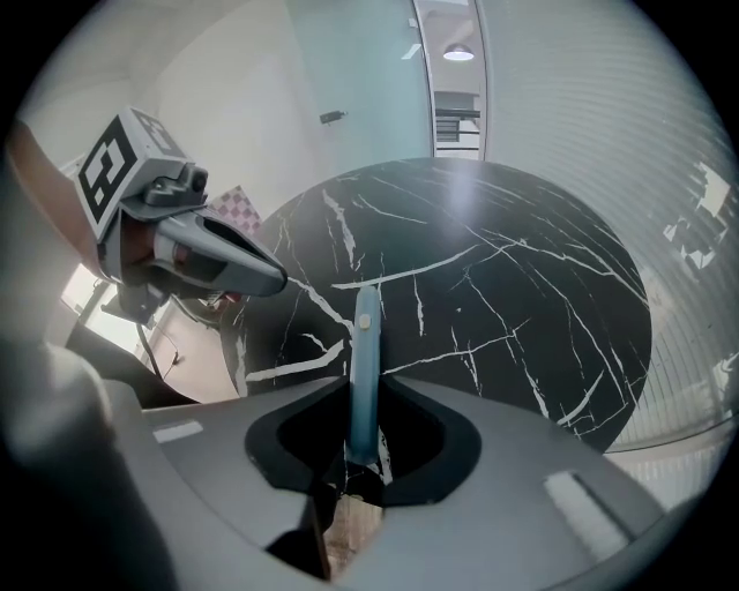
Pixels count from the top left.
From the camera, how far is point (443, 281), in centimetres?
16.7 centimetres
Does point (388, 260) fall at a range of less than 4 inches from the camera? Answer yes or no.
no
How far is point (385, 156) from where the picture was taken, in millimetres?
1363 millimetres
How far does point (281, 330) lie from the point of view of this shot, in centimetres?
16.6 centimetres
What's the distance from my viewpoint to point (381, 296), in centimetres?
17.0 centimetres
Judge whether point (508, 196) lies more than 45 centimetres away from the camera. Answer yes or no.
no
